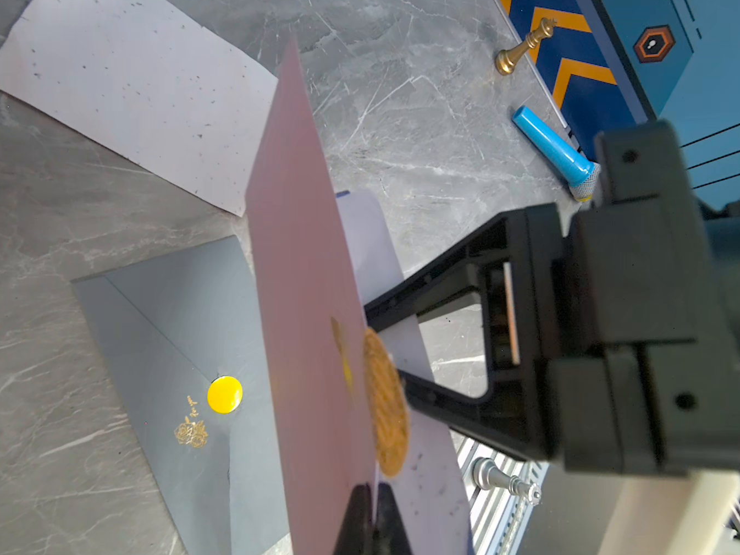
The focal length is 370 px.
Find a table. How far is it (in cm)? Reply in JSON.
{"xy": [30, 542], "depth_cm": 21.5}
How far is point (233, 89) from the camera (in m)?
0.307
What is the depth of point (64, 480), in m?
0.225
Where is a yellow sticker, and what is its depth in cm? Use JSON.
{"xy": [222, 394], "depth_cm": 27.7}
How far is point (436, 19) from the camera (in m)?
0.444
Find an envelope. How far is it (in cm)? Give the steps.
Position in the image: (177, 336)
Endpoints: (154, 258), (265, 551)
Size in the image = √((265 − 154)² + (551 − 258)²) = 313 px
True size ≈ 21.9 cm
Depth = focal length × true size / size in the image = 370 × 21.9 / 313 = 25.9 cm
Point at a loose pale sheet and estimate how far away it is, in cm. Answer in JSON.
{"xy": [132, 84], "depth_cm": 27.0}
